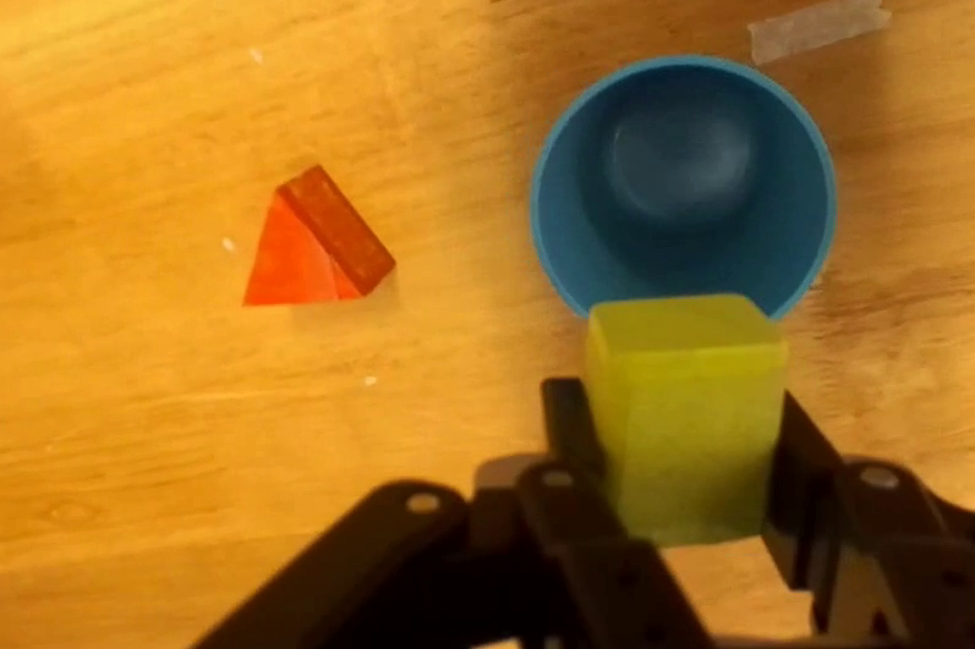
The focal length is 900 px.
- grip width for the yellow block: 2.9 centimetres
- the pot z distance from camera: 24.7 centimetres
- point-to-point distance the yellow block @ (688,388)–the pot @ (563,215): 12.0 centimetres
- real length of the yellow block: 4.1 centimetres
